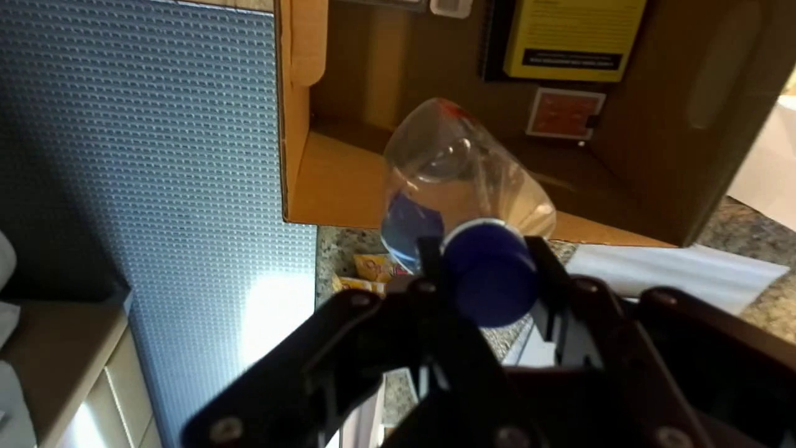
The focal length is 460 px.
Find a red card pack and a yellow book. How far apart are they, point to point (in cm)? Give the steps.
Red card pack: at (564, 113), depth ~ 60.5 cm
Yellow book: at (575, 37), depth ~ 52.9 cm
Gap in the image plane ~ 7.2 cm
Depth gap = 60.5 - 52.9 = 7.6 cm
Straight-line distance = sqrt(gap in the image plane**2 + depth gap**2) = sqrt(7.2**2 + 7.6**2) = 10.5 cm
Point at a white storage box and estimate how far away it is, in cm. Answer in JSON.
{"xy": [771, 170], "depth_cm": 60.9}
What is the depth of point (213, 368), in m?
2.089
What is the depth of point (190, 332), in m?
1.957
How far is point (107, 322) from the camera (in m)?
1.689
